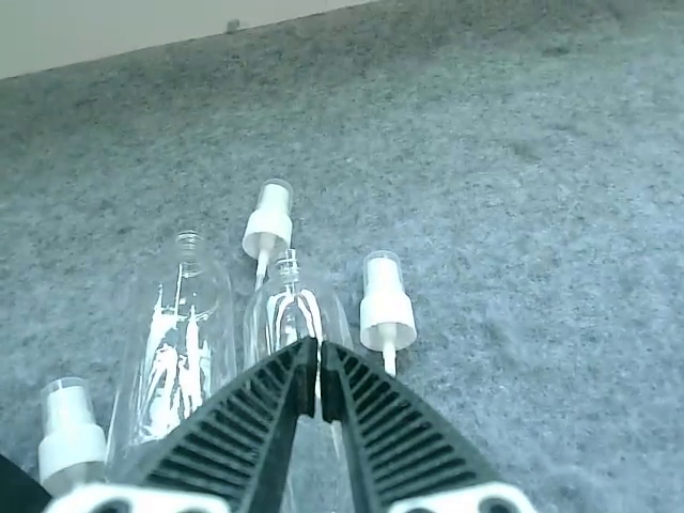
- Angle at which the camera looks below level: 51 deg
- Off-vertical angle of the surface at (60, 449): 79 deg
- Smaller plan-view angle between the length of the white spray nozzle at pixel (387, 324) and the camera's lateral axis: 87 deg
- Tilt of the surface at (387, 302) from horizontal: 10 deg
